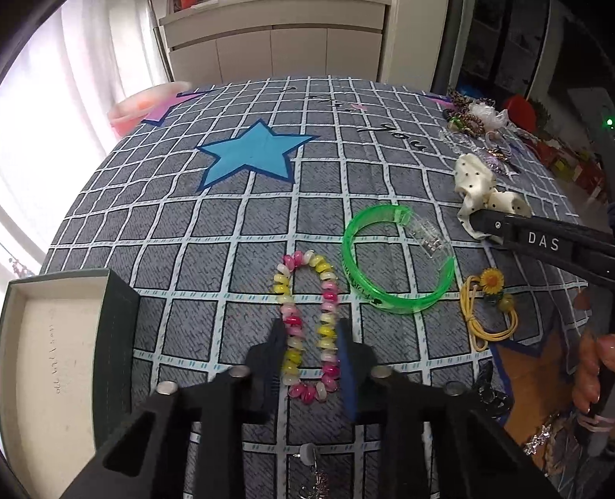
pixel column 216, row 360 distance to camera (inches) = 4.5
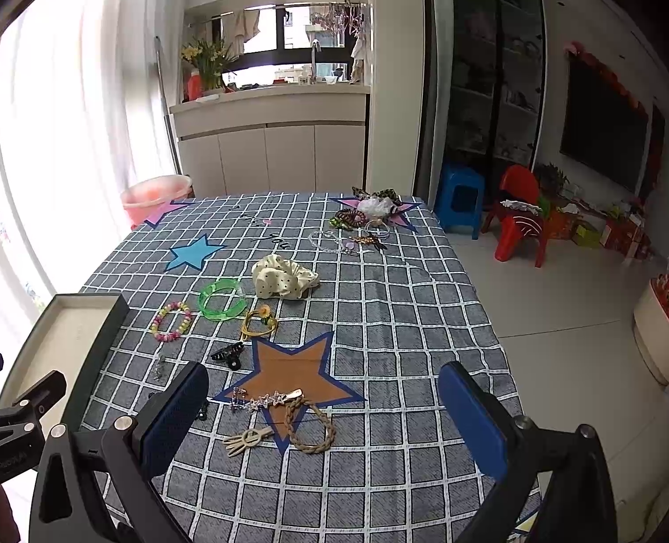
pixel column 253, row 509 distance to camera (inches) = 6.6
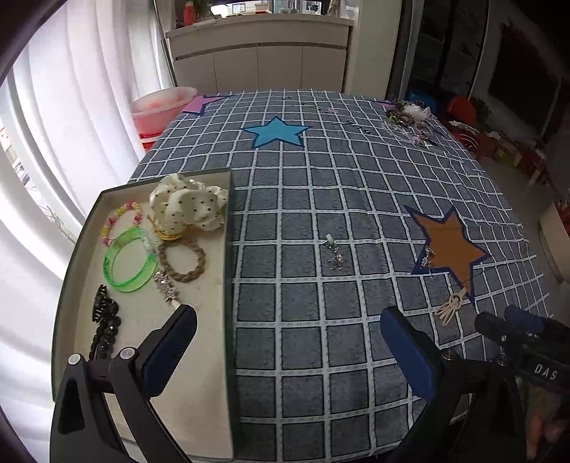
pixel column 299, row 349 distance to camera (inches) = 6.7
